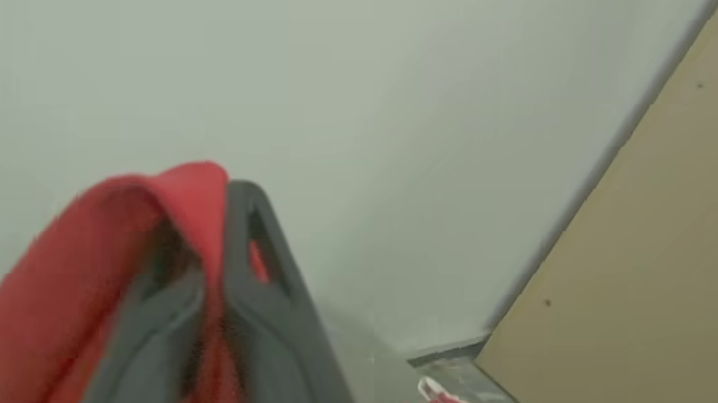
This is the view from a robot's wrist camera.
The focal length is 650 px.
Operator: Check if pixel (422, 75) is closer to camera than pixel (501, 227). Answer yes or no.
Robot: Yes
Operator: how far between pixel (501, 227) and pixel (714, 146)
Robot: 34.3 centimetres
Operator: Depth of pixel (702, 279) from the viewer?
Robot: 116.3 centimetres
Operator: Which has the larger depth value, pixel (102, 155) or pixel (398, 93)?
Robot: Pixel (398, 93)
